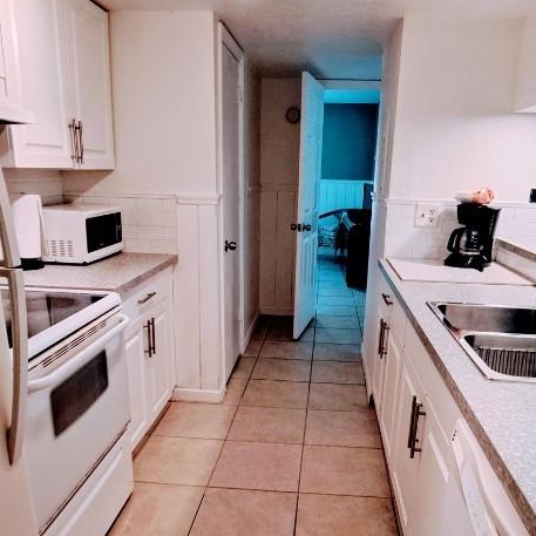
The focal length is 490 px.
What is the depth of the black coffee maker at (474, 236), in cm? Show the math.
Endpoints: (478, 202), (466, 268)
Actual span ≈ 33.6 cm
Span in pixels = √((478 - 466)² + (268 - 202)²) = 67 px
Distance from the camera = focal length · actual span / span in pixels = 490 · 33.6 / 67 = 245.7 cm
